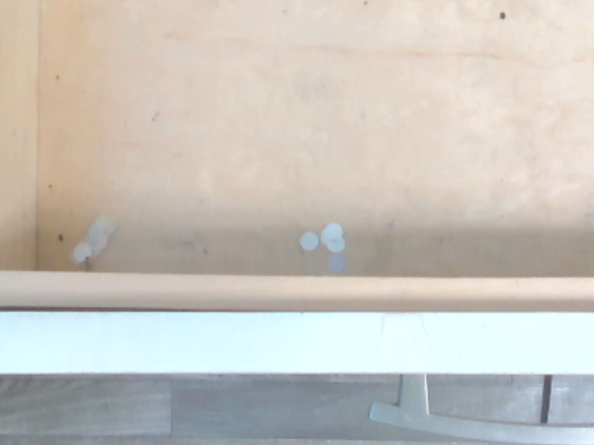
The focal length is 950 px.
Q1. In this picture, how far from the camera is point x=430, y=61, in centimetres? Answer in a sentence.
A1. Point x=430, y=61 lies at roughly 47.4 cm from the camera.

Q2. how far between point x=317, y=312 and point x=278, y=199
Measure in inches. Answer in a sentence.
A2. The segment joining point x=317, y=312 and point x=278, y=199 has a length of 5.2 in.

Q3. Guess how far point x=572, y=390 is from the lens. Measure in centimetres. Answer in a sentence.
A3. The depth of point x=572, y=390 is 112.1 cm.

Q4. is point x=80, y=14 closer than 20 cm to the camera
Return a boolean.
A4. False

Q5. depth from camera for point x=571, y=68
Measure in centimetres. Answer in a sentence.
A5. The range from the camera to point x=571, y=68 is 47.4 cm.

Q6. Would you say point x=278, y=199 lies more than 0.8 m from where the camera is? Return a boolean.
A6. False

